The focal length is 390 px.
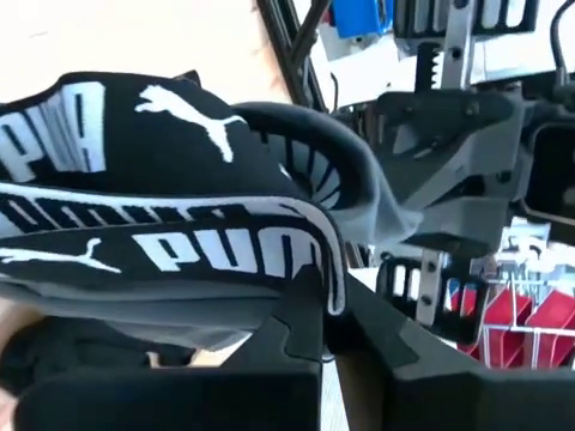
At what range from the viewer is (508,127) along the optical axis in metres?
0.151

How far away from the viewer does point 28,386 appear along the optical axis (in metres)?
0.246

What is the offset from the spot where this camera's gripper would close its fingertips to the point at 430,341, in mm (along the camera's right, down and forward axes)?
(13, 2, -44)

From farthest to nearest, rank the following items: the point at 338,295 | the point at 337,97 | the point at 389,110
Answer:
1. the point at 337,97
2. the point at 389,110
3. the point at 338,295

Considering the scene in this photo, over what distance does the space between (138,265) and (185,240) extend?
1.8 cm

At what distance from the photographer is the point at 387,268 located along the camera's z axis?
227mm

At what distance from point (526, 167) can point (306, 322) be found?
0.159 metres

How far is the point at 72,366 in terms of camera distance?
26.8 centimetres

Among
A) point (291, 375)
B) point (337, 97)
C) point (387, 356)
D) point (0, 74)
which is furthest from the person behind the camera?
point (337, 97)

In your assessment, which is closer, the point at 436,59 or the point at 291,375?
the point at 291,375

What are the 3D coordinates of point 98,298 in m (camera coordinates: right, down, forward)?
(-0.062, 0.028, 0.127)

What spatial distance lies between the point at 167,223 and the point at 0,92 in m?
0.219

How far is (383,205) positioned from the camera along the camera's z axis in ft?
0.401

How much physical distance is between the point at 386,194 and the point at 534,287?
3557 millimetres

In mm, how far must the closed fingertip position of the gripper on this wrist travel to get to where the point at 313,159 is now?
42

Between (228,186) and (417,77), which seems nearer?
(228,186)

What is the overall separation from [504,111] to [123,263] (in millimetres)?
150

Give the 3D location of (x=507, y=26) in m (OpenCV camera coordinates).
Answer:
(0.095, -0.082, 0.166)

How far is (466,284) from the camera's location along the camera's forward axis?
0.205m

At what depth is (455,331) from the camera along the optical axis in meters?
0.210

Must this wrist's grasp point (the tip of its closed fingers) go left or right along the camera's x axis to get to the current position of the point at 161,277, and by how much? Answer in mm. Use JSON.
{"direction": "left", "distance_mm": 50}

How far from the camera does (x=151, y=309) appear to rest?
12.7 cm

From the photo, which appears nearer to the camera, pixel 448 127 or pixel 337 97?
pixel 448 127

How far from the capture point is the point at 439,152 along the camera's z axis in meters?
0.144

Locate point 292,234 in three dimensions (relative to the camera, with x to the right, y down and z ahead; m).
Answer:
(0.001, 0.005, 0.104)

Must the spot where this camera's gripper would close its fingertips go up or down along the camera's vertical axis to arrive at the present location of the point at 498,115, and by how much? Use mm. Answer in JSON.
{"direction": "up", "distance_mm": 59}
